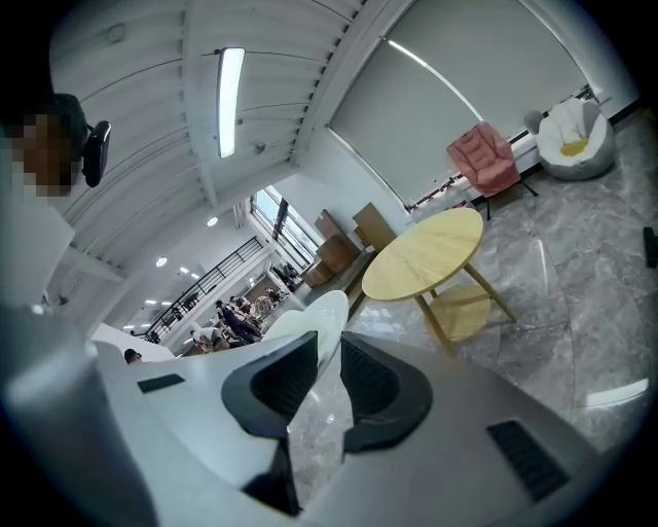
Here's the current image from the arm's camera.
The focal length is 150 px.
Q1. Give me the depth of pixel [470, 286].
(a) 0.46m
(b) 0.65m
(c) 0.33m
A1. b

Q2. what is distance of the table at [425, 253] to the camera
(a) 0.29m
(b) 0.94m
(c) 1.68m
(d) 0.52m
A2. d

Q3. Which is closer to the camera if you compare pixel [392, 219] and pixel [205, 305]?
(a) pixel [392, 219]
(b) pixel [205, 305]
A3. a

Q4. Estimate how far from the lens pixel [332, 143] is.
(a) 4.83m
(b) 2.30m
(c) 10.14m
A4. b

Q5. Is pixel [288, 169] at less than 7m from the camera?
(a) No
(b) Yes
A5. b

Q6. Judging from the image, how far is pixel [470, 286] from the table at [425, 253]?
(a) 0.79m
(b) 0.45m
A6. b

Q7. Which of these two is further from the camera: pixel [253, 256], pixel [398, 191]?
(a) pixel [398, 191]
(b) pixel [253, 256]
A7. b

